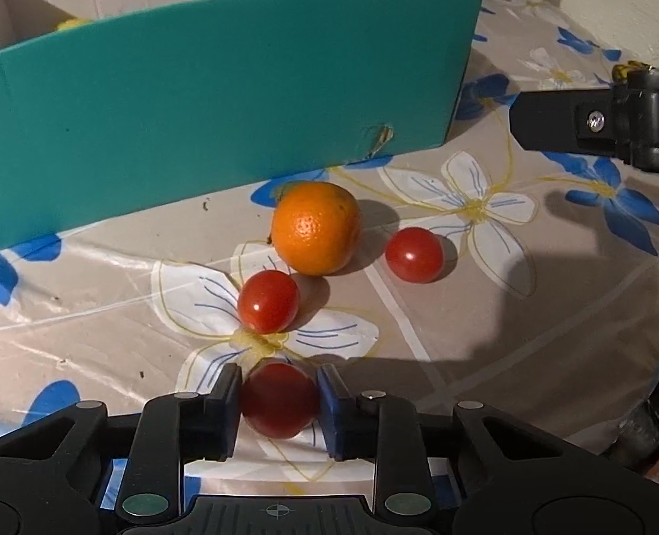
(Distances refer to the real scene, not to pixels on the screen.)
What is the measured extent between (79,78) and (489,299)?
0.693 feet

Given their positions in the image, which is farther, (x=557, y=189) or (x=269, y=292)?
(x=557, y=189)

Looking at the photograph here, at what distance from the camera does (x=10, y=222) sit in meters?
0.188

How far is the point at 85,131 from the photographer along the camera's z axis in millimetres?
171

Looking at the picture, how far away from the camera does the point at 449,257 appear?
222 mm

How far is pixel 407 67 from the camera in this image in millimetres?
215

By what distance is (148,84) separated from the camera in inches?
6.58

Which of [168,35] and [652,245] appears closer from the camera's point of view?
[168,35]

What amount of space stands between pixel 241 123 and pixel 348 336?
112mm

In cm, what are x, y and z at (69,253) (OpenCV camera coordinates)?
(-13.3, -0.7, 20.1)

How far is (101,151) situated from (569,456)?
0.210 m

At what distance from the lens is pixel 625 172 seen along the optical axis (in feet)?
0.963

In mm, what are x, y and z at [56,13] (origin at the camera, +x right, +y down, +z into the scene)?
(-214, -210, 267)

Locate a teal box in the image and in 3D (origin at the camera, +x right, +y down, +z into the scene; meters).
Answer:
(192, 114), at (-0.062, -0.071, 0.189)

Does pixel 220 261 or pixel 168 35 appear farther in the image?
pixel 220 261

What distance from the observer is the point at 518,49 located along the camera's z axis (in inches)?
15.97

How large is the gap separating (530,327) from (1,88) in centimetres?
26.2

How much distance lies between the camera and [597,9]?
1.559 feet
